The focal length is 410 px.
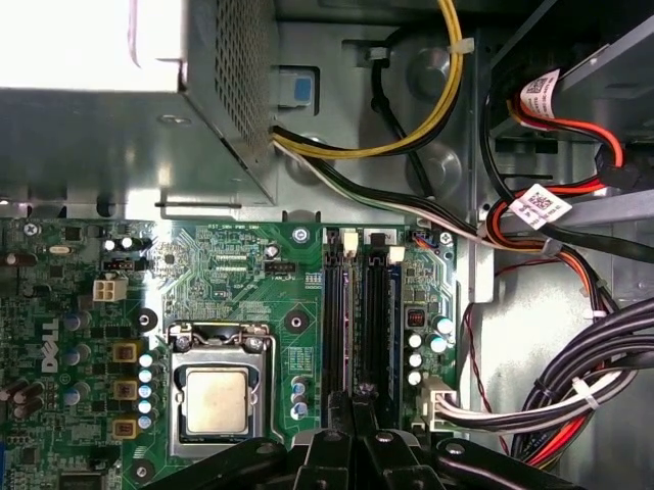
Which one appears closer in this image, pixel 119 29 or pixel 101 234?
pixel 119 29

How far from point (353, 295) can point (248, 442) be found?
0.099m

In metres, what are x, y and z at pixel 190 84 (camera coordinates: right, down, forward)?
(-0.022, -0.027, 0.064)

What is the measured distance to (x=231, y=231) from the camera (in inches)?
8.00

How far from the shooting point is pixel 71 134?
85mm

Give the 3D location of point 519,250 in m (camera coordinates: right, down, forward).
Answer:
(0.090, 0.000, 0.186)

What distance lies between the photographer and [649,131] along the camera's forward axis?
195 millimetres

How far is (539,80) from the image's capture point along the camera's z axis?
15.0 cm

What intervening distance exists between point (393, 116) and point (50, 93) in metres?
0.178

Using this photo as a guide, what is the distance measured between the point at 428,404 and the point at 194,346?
114 millimetres

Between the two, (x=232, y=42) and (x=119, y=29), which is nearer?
(x=119, y=29)

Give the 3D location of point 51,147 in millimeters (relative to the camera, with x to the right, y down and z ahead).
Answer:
(-66, -25, 97)

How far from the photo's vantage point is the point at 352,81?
0.710ft

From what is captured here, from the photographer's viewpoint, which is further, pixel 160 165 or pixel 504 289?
pixel 504 289

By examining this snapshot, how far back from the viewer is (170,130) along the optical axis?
0.081m

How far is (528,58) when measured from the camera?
148mm

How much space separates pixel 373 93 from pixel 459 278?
109 mm

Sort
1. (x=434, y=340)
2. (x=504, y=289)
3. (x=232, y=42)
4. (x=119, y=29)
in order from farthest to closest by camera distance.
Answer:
(x=504, y=289) > (x=434, y=340) > (x=232, y=42) > (x=119, y=29)

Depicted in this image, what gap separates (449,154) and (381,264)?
3.00 inches

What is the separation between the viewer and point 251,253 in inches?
8.01

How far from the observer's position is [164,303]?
0.201 meters

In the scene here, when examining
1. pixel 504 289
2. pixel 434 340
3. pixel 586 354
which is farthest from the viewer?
pixel 504 289

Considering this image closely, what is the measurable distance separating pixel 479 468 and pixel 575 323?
165 millimetres
